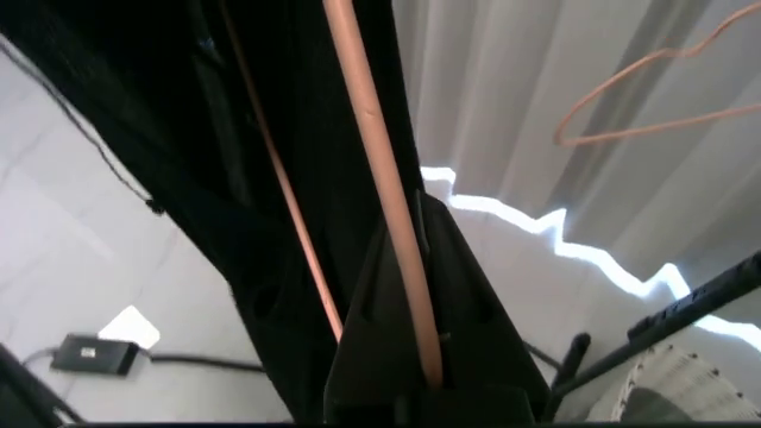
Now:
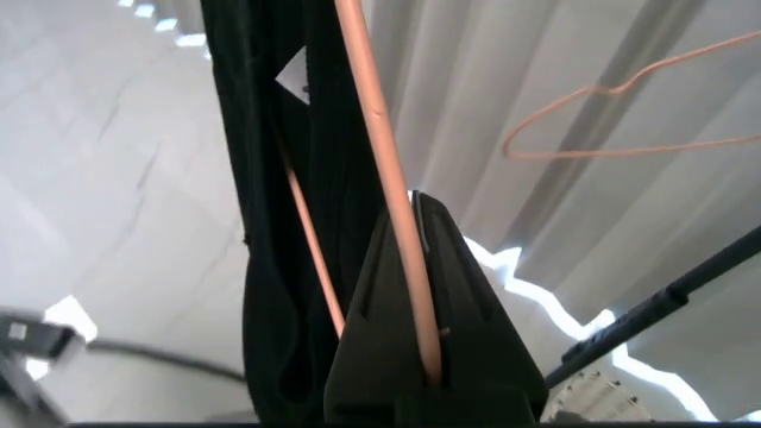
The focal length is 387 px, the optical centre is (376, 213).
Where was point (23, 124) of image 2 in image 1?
[58, 152]
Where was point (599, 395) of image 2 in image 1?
[674, 369]
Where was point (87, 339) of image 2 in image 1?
[150, 352]
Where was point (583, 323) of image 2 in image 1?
[643, 280]
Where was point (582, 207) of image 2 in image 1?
[631, 163]
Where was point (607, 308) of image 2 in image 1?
[668, 262]
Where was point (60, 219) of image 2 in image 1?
[106, 240]
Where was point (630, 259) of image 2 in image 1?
[692, 213]
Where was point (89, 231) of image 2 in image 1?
[134, 249]
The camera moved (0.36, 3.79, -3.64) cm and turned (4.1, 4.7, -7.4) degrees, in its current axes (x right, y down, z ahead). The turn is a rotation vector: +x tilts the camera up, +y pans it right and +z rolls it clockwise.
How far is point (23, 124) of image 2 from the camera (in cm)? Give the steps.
Same point in image 1: (58, 152)
Lens distortion: small
With the camera's turn undone = (58, 152) rotated by (-4.1, -4.7, 7.4) degrees = (15, 132)
Parallax in x = 15 − 23 = -8 px, too small to triangulate
Estimated depth ≈ 153.0 cm
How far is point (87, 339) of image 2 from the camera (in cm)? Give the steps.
Same point in image 1: (150, 352)
Lens distortion: small
With the camera's turn undone = (150, 352) rotated by (-4.1, -4.7, 7.4) degrees = (78, 358)
Parallax in y = 358 − 339 = 19 px
Pixels from centre = 358 − 213 = 145 px
Depth = (focal length × move down − pixels from centre × move ahead) / parallax = (387 × 3.79 − 145 × (-3.64)) / 19 = (1466.73 − (-527.8)) / 19 = 1994.53 / 19 = 105.0 cm
